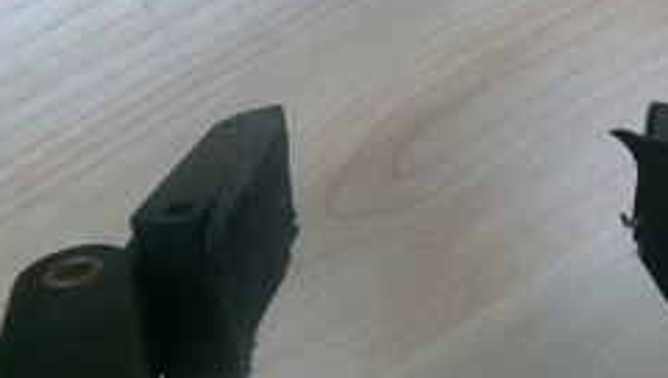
From where the picture was taken, the surface at column 168, row 12 is about seventeen centimetres away.
The surface at column 443, row 101 appears at a camera distance of seventeen centimetres.
Taking the surface at column 271, row 134 as the reference, the surface at column 558, row 132 is farther away by six centimetres.
The estimated distance from the surface at column 271, row 134 to the surface at column 118, row 293 is four centimetres.
